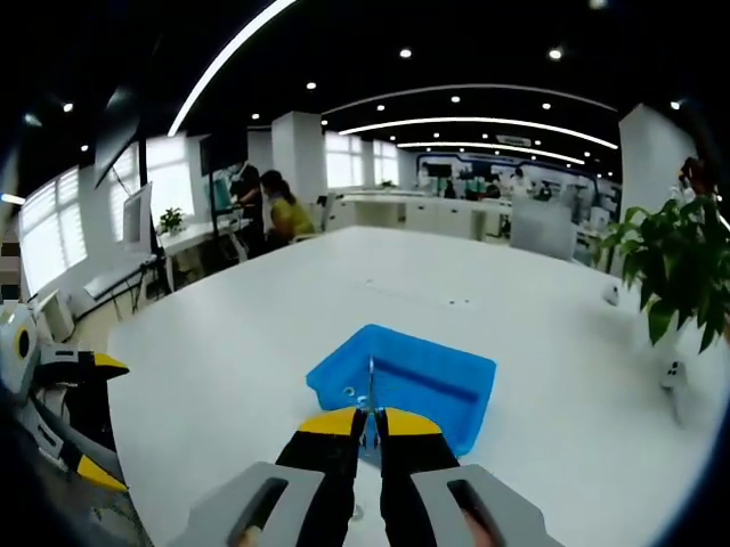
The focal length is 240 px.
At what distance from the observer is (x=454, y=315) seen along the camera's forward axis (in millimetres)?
419

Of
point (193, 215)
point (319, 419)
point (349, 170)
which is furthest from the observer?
point (349, 170)

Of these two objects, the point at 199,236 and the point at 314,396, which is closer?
the point at 314,396

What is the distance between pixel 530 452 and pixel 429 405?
0.133 m

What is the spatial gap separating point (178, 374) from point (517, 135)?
5.867 m

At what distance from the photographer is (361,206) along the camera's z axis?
10.373 feet

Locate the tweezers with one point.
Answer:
(371, 384)

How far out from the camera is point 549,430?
181 mm

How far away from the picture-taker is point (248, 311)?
1.480ft

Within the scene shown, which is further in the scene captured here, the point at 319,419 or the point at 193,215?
the point at 193,215

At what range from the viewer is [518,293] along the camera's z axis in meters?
0.483

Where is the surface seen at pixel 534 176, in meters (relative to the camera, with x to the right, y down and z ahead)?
(3.377, -2.339, 3.626)

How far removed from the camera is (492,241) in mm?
3811

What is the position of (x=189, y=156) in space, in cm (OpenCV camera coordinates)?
(-315.1, -237.9, 288.7)

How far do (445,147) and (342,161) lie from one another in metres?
2.469

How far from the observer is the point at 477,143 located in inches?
168.48

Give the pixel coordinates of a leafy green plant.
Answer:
(673,271)

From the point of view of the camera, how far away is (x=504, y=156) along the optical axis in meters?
4.163

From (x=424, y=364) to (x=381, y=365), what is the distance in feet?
0.196
